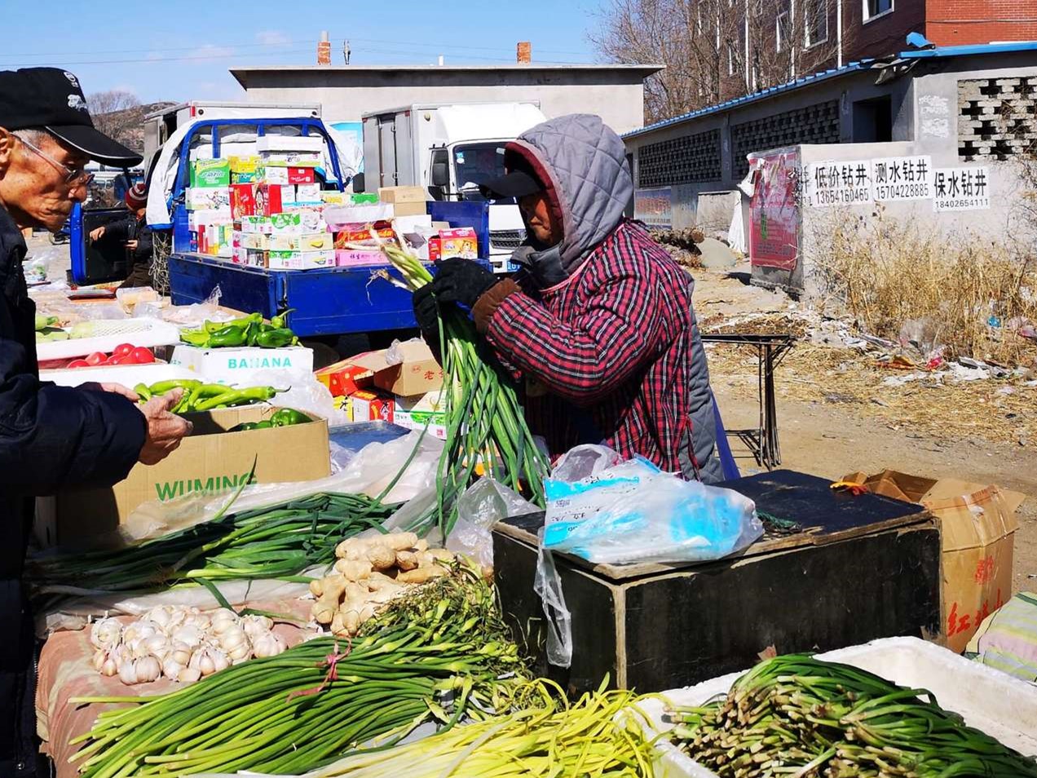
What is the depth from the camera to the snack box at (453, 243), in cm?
713.7
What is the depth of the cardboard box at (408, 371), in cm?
576.6
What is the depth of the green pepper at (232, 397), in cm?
426.6
